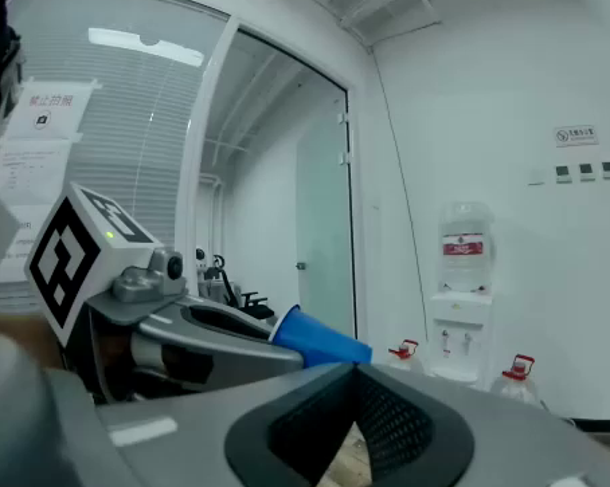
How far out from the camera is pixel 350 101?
1.360 meters

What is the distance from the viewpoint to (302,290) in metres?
1.892

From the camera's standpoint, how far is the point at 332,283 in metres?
1.522

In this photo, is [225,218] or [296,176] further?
[225,218]

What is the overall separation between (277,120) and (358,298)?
9.561ft

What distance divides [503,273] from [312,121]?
89.52 inches

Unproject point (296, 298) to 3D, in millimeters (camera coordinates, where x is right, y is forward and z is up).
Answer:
(-105, 2157, -588)

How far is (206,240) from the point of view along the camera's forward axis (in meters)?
4.223

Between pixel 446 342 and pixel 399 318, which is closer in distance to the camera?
pixel 446 342

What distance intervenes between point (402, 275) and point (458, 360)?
650mm

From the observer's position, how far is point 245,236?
3.500 metres

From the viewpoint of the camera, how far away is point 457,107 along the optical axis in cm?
94.9

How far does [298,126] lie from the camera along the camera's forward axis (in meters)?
2.356

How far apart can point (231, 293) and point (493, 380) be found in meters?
3.487

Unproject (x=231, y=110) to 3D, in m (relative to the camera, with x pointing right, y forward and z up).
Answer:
(-1.240, 3.039, 2.113)

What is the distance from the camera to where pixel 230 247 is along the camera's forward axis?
4.171m

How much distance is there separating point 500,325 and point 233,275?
4.117 meters

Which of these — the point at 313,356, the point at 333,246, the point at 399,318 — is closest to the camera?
the point at 313,356

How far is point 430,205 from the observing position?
43.34 inches

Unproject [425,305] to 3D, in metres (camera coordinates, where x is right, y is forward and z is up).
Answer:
(0.749, 1.088, -0.388)

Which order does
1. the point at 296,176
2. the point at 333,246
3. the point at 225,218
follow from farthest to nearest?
the point at 225,218 → the point at 296,176 → the point at 333,246

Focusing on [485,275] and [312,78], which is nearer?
[485,275]

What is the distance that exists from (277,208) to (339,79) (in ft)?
5.251
